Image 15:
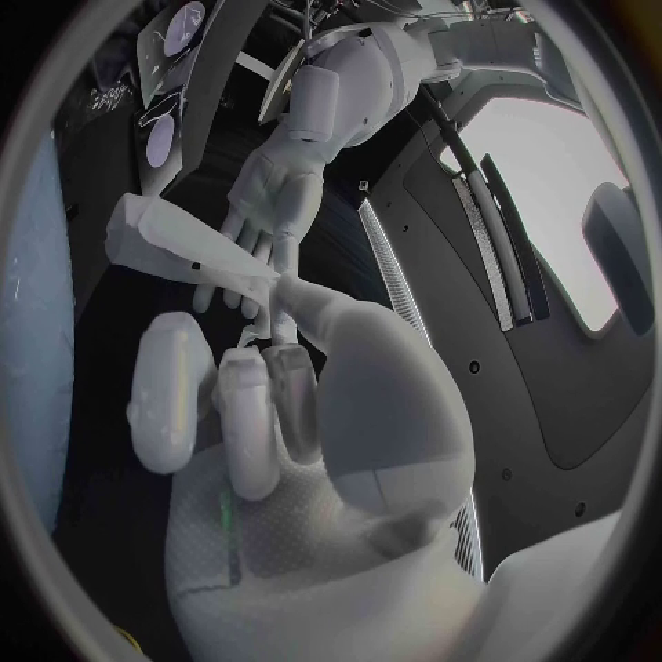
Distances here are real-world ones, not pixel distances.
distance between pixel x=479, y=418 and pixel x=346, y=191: 2.57m
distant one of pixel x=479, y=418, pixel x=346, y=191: Pixel x=346, y=191
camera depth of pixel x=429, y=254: 1.50m
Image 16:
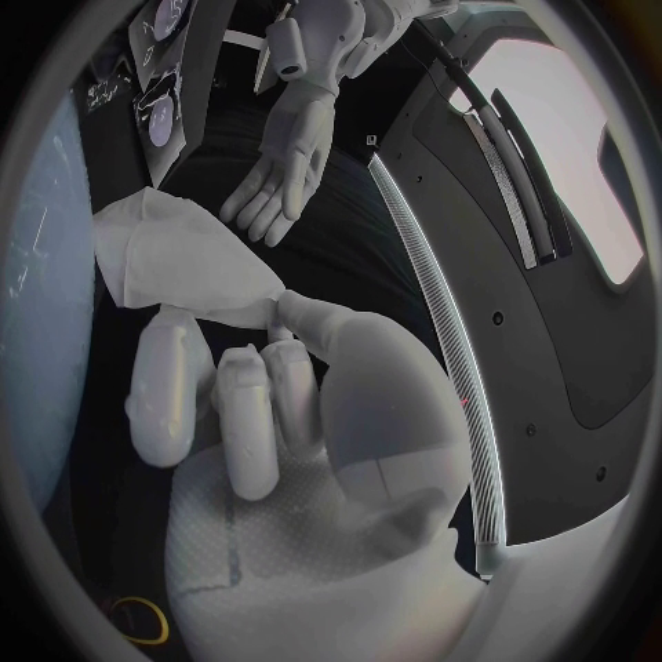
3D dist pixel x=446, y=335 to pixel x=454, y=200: 0.94m
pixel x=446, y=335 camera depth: 1.22m
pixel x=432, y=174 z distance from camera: 1.38m
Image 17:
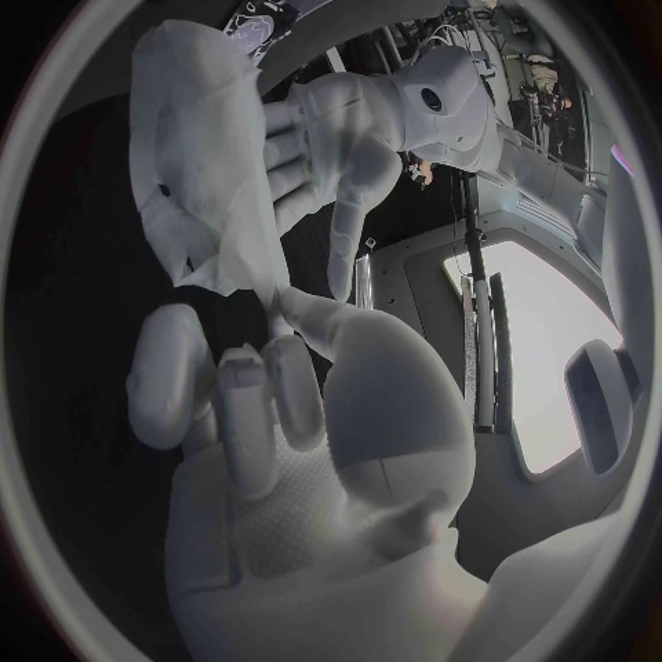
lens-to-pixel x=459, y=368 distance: 1.29m
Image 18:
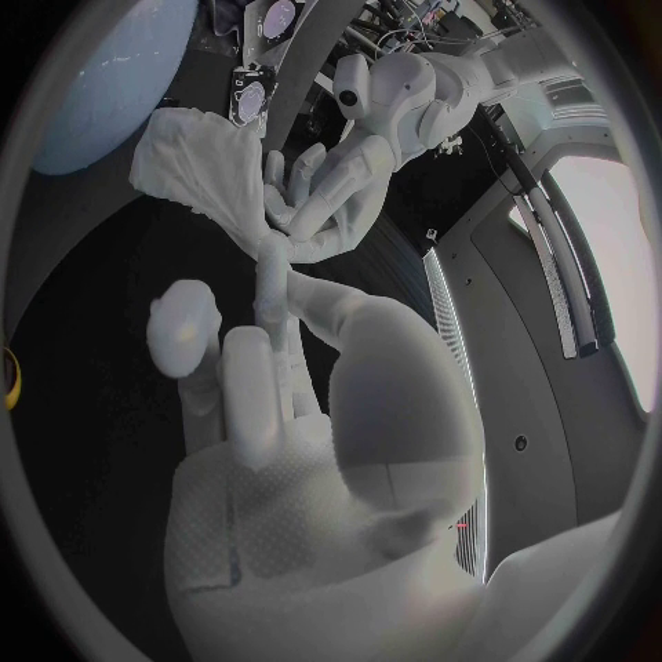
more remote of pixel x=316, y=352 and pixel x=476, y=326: Pixel x=476, y=326
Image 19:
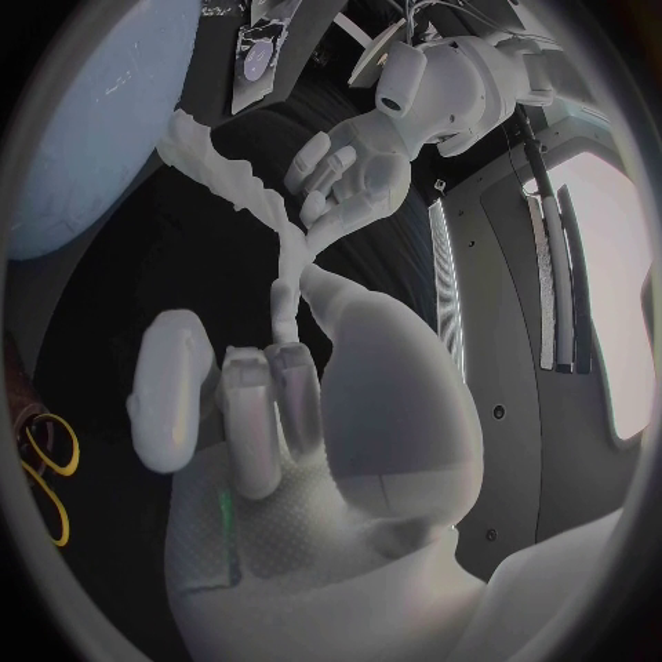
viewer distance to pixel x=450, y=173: 1.80m
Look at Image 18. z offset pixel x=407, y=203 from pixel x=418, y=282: 0.38m
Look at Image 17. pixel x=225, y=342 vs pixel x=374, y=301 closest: Pixel x=225, y=342
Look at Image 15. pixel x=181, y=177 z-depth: 0.34m
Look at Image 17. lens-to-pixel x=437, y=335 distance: 1.54m
